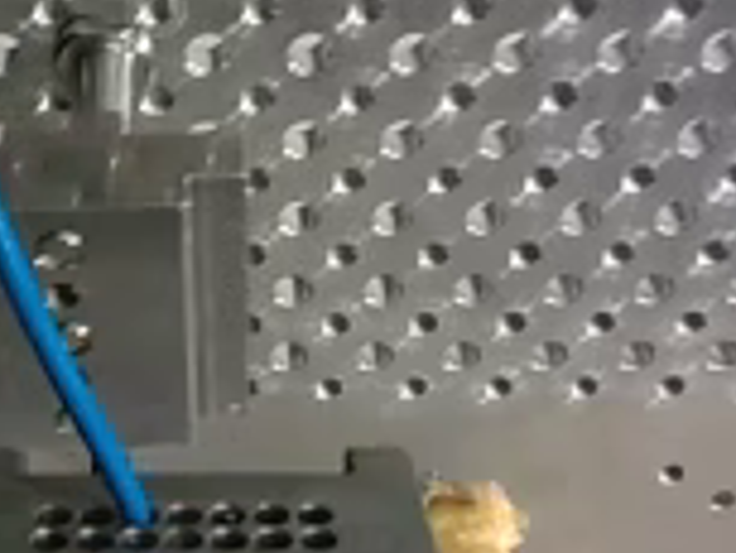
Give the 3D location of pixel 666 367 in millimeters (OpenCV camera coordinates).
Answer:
(68, 21, 346)

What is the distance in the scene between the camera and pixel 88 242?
0.539 feet

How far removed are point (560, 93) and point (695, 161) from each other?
0.034 meters

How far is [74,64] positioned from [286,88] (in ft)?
0.138

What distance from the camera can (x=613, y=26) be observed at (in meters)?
0.287

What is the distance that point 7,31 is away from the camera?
0.884 ft

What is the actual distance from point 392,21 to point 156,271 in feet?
0.411

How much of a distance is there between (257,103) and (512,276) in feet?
0.237

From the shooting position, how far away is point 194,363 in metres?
0.176

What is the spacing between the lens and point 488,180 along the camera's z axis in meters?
0.306

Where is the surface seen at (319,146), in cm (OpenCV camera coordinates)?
(-1.0, -2.6, 29.5)

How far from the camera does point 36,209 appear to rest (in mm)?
161

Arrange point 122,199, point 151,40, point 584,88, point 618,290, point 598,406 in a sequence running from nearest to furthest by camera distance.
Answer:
point 122,199 → point 151,40 → point 584,88 → point 618,290 → point 598,406

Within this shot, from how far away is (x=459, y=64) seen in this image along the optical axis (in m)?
0.288

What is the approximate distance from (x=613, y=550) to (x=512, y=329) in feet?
0.277

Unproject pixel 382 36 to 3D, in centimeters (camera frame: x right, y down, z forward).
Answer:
(0.2, -4.6, 28.1)

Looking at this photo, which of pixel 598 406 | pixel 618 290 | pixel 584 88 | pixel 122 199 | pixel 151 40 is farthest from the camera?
pixel 598 406

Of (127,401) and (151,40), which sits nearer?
(127,401)

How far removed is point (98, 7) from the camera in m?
0.269

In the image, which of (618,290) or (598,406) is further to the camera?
(598,406)

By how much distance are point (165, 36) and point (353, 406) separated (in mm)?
108

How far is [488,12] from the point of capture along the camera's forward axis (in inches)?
11.08

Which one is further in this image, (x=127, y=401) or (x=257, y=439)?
(x=257, y=439)
